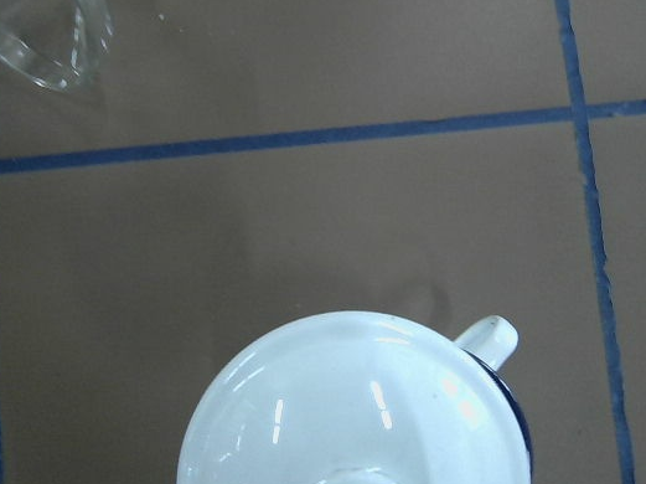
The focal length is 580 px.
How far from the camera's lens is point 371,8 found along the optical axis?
402 mm

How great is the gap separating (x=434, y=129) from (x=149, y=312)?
9.00 inches

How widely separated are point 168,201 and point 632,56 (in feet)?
1.098

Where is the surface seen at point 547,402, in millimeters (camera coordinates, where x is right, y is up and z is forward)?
(146, -104, 377)

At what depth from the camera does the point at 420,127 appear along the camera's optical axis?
39.4cm

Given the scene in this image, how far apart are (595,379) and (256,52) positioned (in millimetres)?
316

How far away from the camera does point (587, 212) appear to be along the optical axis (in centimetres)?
38.7

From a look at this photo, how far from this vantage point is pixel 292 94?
397mm

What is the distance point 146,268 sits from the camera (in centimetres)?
38.8

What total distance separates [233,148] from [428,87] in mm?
140

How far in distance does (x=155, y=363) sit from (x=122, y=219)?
0.099m

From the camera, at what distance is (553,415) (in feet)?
1.234

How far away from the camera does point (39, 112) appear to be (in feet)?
1.306

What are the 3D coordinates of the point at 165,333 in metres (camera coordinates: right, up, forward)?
(-0.105, -0.061, 0.384)

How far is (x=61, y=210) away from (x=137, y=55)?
120mm

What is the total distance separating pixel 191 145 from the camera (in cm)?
39.4

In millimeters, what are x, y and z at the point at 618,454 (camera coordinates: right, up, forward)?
(190, -137, 373)

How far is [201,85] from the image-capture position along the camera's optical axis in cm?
39.9
